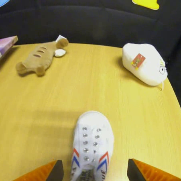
depth reading for pixel (x=173, y=53) ... 74.8 centimetres
pixel (x=79, y=59) depth ... 55.3 centimetres
sensor-to-brown plush toy at (x=40, y=57) distance ... 44.4 centimetres
estimated depth of the white shoe at (x=91, y=157) ... 20.7 centimetres
the white plush toy at (x=145, y=63) camera range ... 38.1 centimetres
the wooden tabletop at (x=28, y=121) depth value ... 31.0 centimetres
depth to pixel (x=157, y=44) ... 71.4 centimetres
the wooden tabletop at (x=28, y=121)–pixel (x=79, y=59) distance ... 36.1 centimetres
